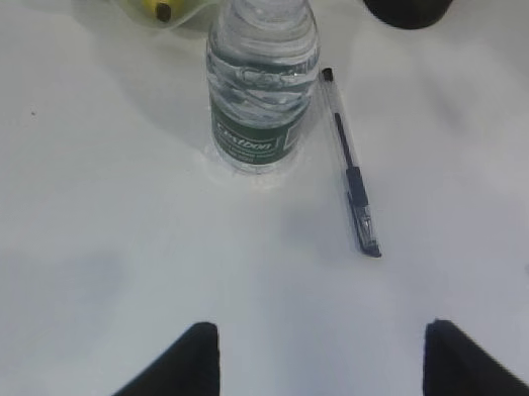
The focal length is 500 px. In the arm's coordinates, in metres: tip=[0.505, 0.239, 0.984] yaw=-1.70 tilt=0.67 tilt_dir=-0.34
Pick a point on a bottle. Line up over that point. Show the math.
Bottle: pixel (263, 53)
Going straight down, the gripper lands at: (263, 364)
Error right in the picture ≈ -0.014 m
Error up in the picture ≈ 0.140 m
Picture right, in the arm's axes = (cos(yaw), sin(yaw)) = (cos(-1.70), sin(-1.70)) = (-0.129, -0.992)
Picture up, in the arm's axes = (-sin(yaw), cos(yaw)) = (0.992, -0.129)
Move = error right * picture right + error up * picture up = -0.014 * (-0.129, -0.992) + 0.140 * (0.992, -0.129) = (0.141, -0.004) m
Goal = tip + move = (0.505, 0.239) + (0.141, -0.004) = (0.646, 0.235) m
Length of the move = sqrt(0.141^2 + (-0.004)^2) = 0.141 m
Already lined up (within 0.02 m)? 0.141 >= 0.02, so no
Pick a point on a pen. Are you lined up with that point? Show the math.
Pen: pixel (357, 196)
Going straight down, the gripper lands at: (263, 364)
Error right in the picture ≈ 0.062 m
Error up in the picture ≈ 0.117 m
Picture right, in the arm's axes = (cos(yaw), sin(yaw)) = (cos(-1.70), sin(-1.70)) = (-0.129, -0.992)
Picture up, in the arm's axes = (-sin(yaw), cos(yaw)) = (0.992, -0.129)
Move = error right * picture right + error up * picture up = 0.062 * (-0.129, -0.992) + 0.117 * (0.992, -0.129) = (0.108, -0.077) m
Goal = tip + move = (0.505, 0.239) + (0.108, -0.077) = (0.613, 0.162) m
Length of the move = sqrt(0.108^2 + (-0.077)^2) = 0.133 m
Lined up (within 0.02 m)? 0.133 >= 0.02, so no
